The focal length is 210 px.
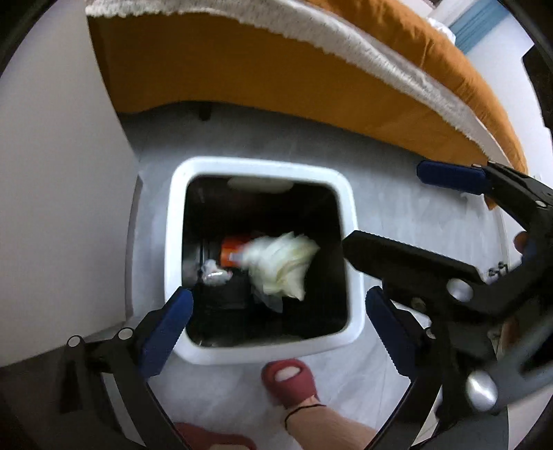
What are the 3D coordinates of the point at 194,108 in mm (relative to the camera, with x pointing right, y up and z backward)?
(-251, 380, -540)

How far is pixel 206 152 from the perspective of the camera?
52.1cm

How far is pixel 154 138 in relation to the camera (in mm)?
486

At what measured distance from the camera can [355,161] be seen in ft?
2.174

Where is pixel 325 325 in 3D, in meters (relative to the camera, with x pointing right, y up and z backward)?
(0.065, -0.121, -0.255)

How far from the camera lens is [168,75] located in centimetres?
29.5

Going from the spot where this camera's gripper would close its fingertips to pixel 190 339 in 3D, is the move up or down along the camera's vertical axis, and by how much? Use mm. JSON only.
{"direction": "down", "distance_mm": 66}

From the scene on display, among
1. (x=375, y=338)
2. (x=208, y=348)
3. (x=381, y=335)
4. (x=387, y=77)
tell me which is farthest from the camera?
(x=375, y=338)

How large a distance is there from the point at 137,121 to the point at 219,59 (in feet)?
1.234

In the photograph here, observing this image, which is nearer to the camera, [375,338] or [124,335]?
[124,335]

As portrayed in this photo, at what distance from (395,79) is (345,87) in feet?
0.366

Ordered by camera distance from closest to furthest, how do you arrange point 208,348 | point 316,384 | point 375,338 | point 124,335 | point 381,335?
1. point 124,335
2. point 381,335
3. point 208,348
4. point 316,384
5. point 375,338

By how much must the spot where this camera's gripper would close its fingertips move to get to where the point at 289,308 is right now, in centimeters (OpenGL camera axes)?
(2.6, -11.4, -26.8)

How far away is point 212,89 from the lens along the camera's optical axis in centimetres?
36.5

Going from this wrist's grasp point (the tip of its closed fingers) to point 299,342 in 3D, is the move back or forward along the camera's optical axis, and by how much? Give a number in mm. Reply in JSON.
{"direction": "forward", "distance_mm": 63}

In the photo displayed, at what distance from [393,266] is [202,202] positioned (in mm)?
259

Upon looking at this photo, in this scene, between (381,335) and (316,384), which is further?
(316,384)

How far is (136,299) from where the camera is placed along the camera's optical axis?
0.389 metres

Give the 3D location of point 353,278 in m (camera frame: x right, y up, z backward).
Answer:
(0.087, -0.052, -0.226)

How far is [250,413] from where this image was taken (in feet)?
1.278

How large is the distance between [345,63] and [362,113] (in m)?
0.177

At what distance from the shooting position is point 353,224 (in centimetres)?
23.9

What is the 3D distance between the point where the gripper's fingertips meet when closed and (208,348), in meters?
0.102

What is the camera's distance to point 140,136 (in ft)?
1.557

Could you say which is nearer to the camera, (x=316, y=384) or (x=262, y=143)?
(x=316, y=384)

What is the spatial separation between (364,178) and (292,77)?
43.0 cm

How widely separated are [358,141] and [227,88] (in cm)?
52.5
